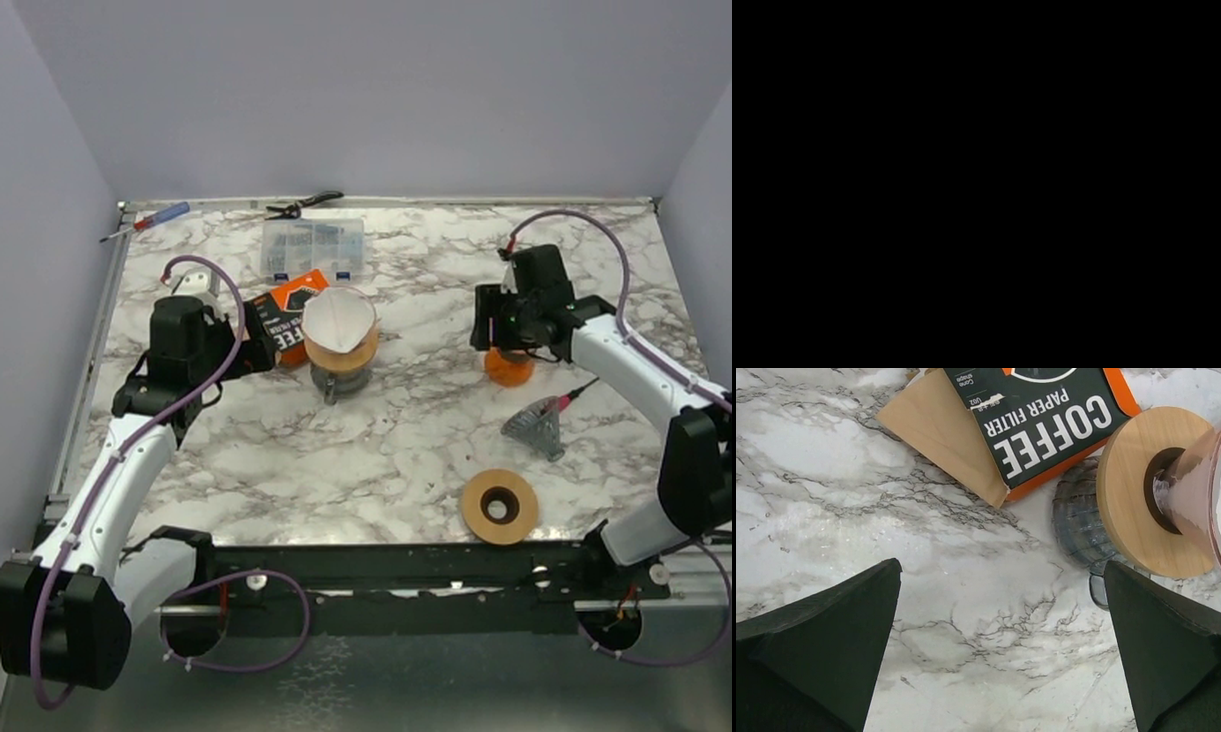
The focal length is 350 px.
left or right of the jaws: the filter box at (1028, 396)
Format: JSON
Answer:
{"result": "right"}
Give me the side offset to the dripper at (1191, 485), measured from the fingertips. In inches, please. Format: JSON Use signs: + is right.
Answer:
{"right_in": 3.7}
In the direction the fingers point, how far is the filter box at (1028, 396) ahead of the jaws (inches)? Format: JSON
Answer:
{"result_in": 6.4}
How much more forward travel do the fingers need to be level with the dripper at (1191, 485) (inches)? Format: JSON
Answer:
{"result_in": 1.7}
